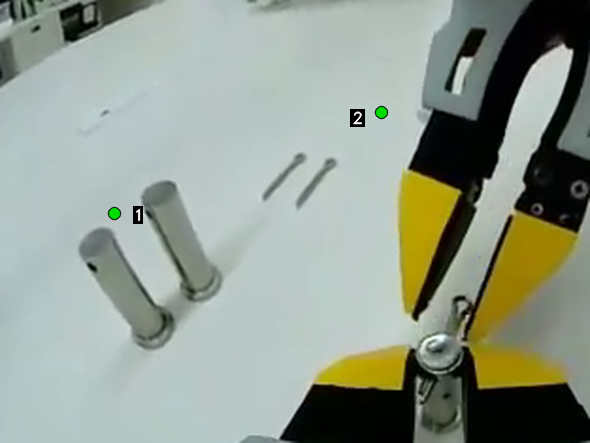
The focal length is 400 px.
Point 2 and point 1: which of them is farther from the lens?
Point 2
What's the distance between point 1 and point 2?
24.3 cm
